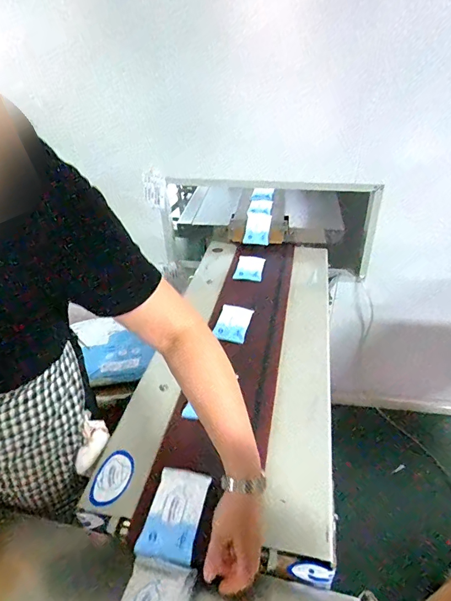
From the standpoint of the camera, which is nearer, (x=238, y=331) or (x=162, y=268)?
(x=238, y=331)

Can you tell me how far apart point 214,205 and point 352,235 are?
0.613 metres

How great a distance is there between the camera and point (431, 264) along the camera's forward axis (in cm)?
135.7

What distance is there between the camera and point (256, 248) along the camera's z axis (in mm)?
1494

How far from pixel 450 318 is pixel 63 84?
1.844m

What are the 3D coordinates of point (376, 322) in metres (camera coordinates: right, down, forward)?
(0.756, 0.109, 1.907)

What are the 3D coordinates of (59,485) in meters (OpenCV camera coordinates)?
(-0.321, 0.359, 0.740)

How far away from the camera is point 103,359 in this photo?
133.1cm

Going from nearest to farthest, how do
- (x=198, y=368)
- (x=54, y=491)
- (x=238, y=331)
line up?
(x=198, y=368) < (x=54, y=491) < (x=238, y=331)

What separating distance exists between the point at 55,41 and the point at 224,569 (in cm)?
158.2

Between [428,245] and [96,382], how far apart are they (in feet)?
3.901

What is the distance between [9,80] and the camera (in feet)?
4.837

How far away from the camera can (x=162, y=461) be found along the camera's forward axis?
70.8cm

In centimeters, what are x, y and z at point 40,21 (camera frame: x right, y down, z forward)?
(-63.9, -96.3, 131.9)

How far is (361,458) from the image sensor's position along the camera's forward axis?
3.983ft

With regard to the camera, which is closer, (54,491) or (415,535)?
(54,491)

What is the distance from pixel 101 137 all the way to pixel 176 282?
671 millimetres

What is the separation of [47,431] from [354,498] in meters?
0.950

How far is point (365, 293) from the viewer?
5.737 feet

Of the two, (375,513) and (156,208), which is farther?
(156,208)

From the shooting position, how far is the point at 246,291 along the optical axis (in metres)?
1.308

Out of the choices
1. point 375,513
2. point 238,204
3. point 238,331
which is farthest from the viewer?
point 238,204

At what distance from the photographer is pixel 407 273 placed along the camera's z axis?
1520 mm
